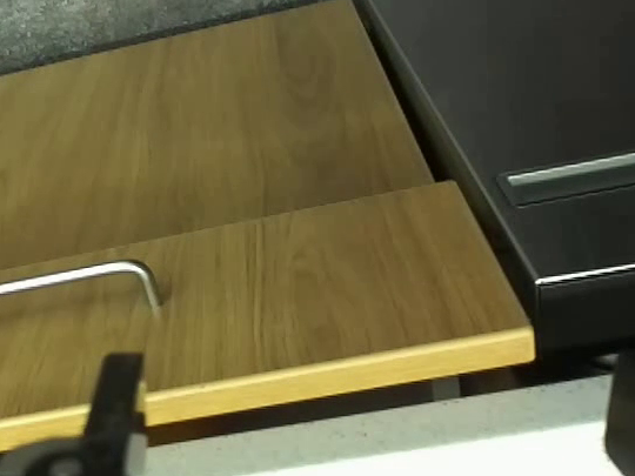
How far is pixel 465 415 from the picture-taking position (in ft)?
1.31

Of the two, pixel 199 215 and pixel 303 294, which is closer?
pixel 303 294

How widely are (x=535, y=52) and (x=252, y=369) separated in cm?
39.4

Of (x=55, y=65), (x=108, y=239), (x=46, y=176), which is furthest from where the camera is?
(x=55, y=65)

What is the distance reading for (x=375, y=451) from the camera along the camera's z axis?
38.2 cm

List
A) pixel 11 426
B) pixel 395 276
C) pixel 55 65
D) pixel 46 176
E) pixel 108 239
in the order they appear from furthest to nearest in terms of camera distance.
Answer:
pixel 55 65 > pixel 46 176 > pixel 108 239 > pixel 395 276 > pixel 11 426

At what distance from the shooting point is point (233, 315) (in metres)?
0.42

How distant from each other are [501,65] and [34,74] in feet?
1.92

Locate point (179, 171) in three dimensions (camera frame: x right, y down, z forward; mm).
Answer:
(-111, -54, 683)

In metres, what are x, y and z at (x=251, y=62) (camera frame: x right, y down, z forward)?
(-0.068, -0.176, 0.876)

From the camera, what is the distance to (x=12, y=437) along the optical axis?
15.07 inches

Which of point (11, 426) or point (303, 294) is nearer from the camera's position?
point (11, 426)

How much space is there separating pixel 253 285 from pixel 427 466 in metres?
0.13

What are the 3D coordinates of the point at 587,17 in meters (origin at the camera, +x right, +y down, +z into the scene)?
(0.212, -0.175, 0.729)

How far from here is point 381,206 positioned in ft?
1.61

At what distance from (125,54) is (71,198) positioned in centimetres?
38.3

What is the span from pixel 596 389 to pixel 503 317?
5.7 cm

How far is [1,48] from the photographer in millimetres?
1104

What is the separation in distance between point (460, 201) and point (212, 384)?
0.18 metres

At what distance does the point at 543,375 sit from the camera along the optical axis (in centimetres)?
42.5

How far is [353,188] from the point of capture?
0.60 metres

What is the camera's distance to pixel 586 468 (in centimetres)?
39.1

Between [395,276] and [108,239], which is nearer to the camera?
[395,276]
